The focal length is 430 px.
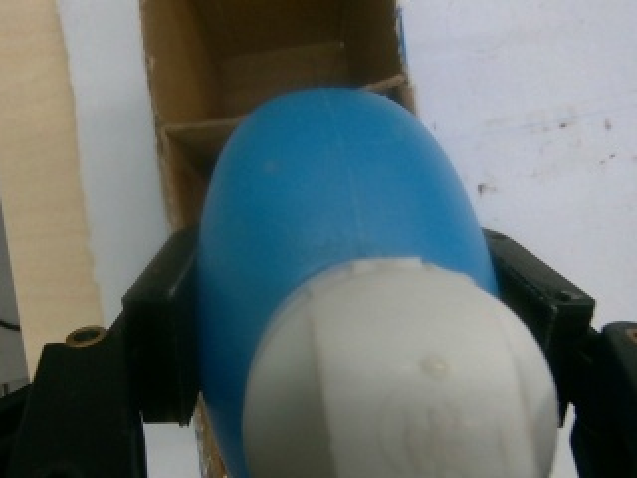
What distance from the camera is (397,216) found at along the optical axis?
0.250 ft

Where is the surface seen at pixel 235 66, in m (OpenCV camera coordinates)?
(-0.064, -0.132, 0.327)

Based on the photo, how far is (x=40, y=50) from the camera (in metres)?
0.35

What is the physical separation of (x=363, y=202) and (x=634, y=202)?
33.6 centimetres

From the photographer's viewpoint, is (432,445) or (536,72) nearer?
(432,445)

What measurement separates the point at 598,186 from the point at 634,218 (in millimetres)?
34

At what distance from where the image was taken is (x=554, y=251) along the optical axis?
12.87 inches

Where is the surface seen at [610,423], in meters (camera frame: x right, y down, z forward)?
(0.046, 0.029, 0.070)

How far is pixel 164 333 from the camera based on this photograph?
74 millimetres

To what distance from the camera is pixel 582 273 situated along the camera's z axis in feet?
1.07

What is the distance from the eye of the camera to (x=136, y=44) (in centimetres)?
33.9

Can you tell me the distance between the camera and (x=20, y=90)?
1.163 ft

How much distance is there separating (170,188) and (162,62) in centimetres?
5.5

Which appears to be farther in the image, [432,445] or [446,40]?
[446,40]

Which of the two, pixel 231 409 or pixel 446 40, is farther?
pixel 446 40

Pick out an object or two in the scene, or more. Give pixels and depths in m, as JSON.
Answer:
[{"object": "bottle", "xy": [335, 190], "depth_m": 0.077}, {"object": "white cap", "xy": [401, 379], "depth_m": 0.052}]

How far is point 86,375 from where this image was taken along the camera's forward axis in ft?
0.20

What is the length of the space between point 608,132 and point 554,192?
5.9 centimetres
